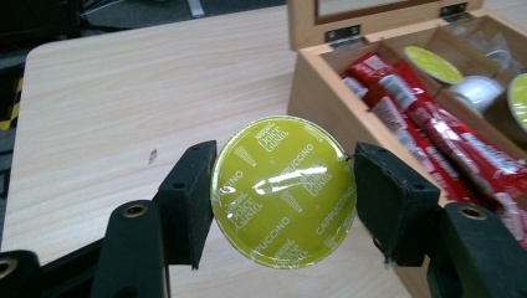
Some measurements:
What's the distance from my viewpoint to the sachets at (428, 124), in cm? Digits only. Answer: 17.3
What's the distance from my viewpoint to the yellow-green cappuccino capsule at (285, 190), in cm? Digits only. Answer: 8.8
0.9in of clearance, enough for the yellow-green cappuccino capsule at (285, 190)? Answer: No.
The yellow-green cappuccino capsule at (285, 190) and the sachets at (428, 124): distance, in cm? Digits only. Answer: 13.4
